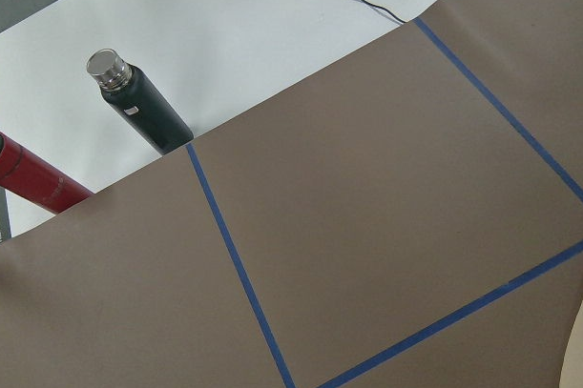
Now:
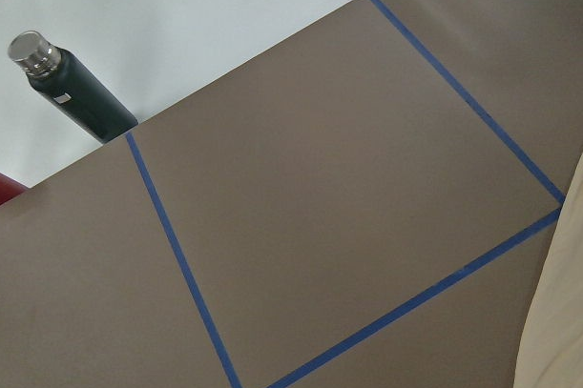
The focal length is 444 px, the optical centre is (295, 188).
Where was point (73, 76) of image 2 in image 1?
[142, 91]
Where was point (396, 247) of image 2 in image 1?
[443, 260]
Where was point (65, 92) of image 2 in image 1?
[134, 105]
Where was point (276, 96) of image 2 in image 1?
[328, 114]
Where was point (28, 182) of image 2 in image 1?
[93, 187]
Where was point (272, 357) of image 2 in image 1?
[323, 359]
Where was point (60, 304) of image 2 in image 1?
[124, 301]
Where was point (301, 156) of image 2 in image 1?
[351, 171]
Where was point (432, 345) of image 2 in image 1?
[478, 354]
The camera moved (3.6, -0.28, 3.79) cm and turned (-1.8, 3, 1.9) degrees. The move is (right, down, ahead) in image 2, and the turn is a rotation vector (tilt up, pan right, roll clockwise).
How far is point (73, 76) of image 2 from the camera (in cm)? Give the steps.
Same point in image 1: (142, 91)
Lens distortion: small
Without the rotation = (142, 91) rotated by (1.8, -3, -1.9) degrees = (111, 80)
Parallax in x = 111 - 73 = 38 px
Pixels from centre = 111 - 295 = -184 px
Depth = (focal length * move right - pixels from centre * move ahead) / parallax = (444 * 3.6 - (-184) * 3.79) / 38 = (1598.4 - (-697.36)) / 38 = 2295.76 / 38 = 60.4 cm
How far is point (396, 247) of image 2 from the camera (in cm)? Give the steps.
Same point in image 1: (443, 260)
Lens distortion: small
Without the rotation = (443, 260) rotated by (1.8, -3, -1.9) degrees = (419, 240)
Parallax in x = 419 - 396 = 23 px
Pixels from centre = 419 - 295 = 124 px
Depth = (focal length * move right - pixels from centre * move ahead) / parallax = (444 * 3.6 - 124 * 3.79) / 23 = (1598.4 - 469.96) / 23 = 1128.44 / 23 = 49.1 cm
